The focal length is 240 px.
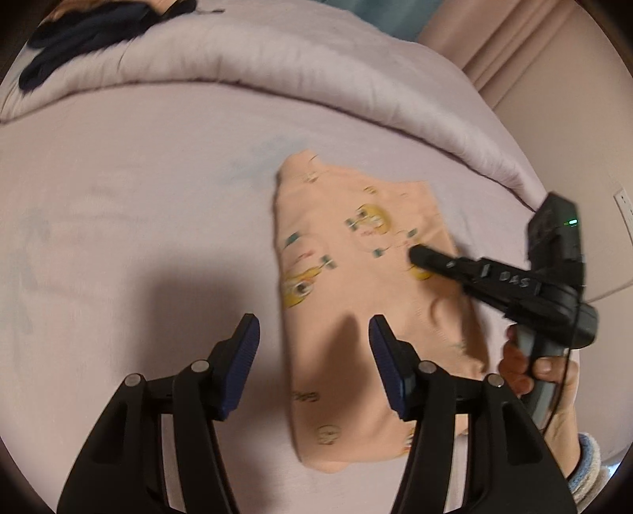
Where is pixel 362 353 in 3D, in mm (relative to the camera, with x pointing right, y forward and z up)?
(25, 131, -55)

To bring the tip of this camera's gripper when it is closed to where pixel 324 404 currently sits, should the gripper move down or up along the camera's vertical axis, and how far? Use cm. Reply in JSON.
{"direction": "down", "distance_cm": 4.5}

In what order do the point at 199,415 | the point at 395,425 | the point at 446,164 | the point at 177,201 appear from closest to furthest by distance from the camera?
the point at 199,415, the point at 395,425, the point at 177,201, the point at 446,164

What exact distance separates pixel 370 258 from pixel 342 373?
7.9 cm

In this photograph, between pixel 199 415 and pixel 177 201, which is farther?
pixel 177 201

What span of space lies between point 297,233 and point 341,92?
0.19 m

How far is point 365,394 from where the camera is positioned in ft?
0.40

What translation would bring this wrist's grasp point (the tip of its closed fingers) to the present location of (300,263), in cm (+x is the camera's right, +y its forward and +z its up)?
(-1.1, 1.3, 3.1)

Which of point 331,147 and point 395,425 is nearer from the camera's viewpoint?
point 395,425

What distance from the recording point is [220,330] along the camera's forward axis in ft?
0.40

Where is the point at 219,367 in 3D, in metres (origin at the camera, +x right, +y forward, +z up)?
(-0.034, 0.073, -0.038)

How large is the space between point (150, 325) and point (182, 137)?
15.5 cm

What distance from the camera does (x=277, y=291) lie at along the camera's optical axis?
14.4 centimetres

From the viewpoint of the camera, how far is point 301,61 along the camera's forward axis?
0.650 feet

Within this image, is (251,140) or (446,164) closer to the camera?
(251,140)

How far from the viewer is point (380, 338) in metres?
0.10

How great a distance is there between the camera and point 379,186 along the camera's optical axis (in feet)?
0.67

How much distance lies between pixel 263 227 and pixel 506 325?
286mm

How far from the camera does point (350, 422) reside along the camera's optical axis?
111 mm

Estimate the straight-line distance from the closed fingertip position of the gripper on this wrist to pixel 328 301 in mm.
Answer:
13

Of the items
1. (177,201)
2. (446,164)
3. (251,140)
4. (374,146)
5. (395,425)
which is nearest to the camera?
(395,425)

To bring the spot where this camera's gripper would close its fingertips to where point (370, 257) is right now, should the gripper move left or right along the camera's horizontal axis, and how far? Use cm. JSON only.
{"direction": "right", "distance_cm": 3.6}

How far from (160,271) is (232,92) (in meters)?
0.21

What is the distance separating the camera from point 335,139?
0.751 ft

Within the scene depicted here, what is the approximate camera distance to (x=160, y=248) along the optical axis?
0.13m

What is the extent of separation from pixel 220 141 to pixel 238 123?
1.24 inches

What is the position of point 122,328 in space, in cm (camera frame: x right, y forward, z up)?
(-10.9, 9.8, -3.9)
